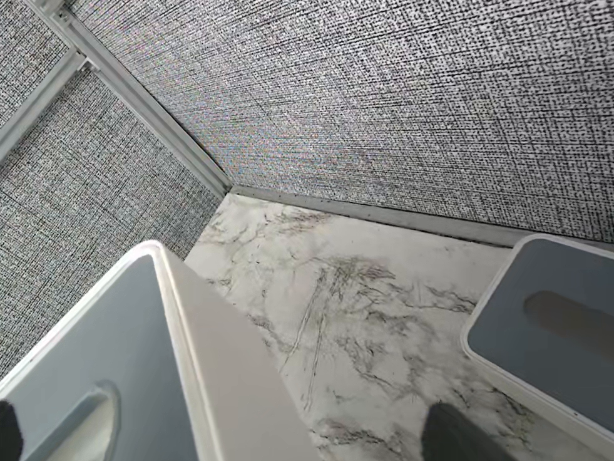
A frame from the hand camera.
Q1. i need the depth for the point at (494, 57)
A1. 13.3 in

Q2. Does the point at (591, 2) sit beyond the 30 in mark from the camera? (yes/no)
A2. no

Q3. Is the point at (190, 12) set back farther from the camera than the point at (307, 137)? (yes/no)
A3. no

Q4. Is the point at (437, 59) less than 7 in out from the lens? (yes/no)
A4. no

Q5. Distance from the point at (58, 149) to the point at (437, 59)?
A5. 24.9 in

Q6. The point at (58, 149) is how far from the camera?
A6. 26.7 in

Q7. Would the point at (472, 352) be more than 7 in from the camera in this shot? (yes/no)
A7. yes

